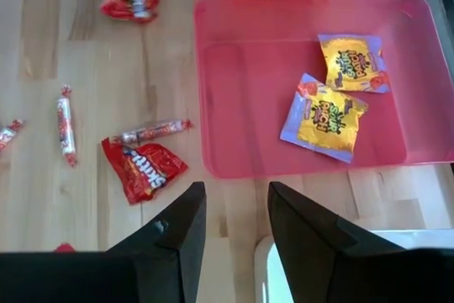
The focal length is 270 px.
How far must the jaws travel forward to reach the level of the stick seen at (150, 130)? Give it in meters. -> Roughly 0.186 meters.
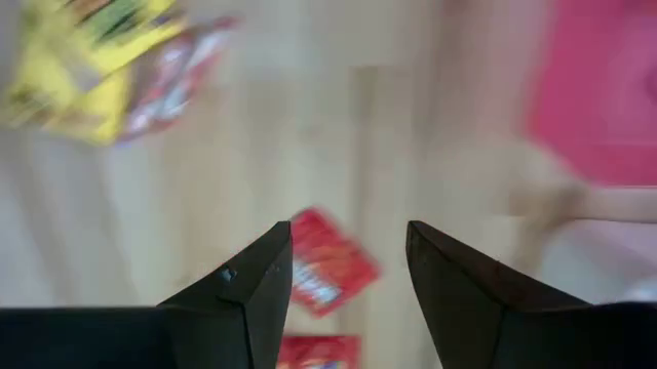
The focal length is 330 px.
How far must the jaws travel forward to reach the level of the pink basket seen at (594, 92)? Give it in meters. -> Roughly 0.139 meters.
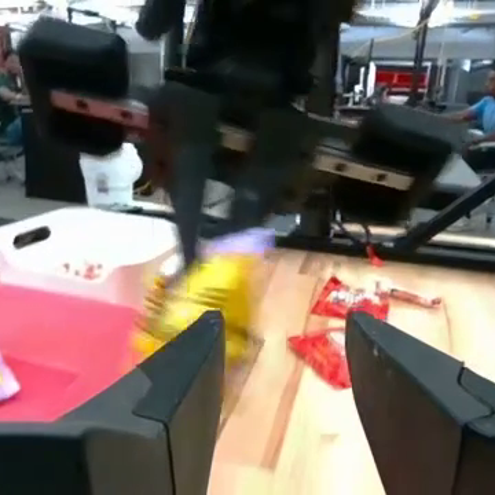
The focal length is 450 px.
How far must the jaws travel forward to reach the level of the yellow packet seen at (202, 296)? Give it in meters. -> Roughly 0.043 meters.
